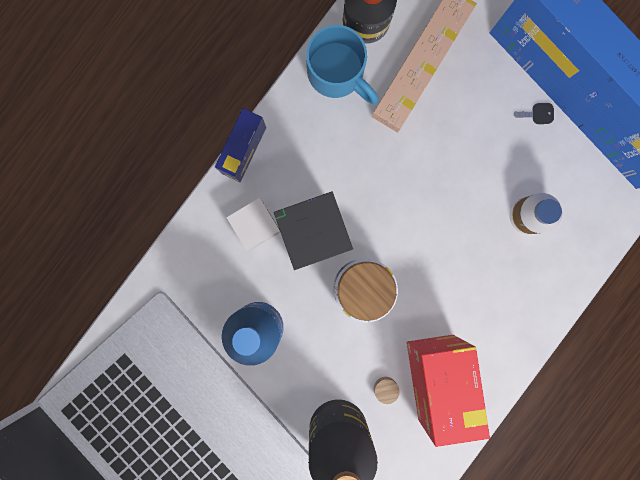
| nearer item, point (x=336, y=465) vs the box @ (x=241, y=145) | point (x=336, y=465) |
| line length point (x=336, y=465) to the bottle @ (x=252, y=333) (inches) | 7 |
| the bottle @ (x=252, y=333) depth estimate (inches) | 36 |
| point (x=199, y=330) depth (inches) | 43 |
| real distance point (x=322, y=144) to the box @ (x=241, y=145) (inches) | 5 |
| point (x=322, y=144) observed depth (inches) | 44 |
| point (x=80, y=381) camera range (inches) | 43 |
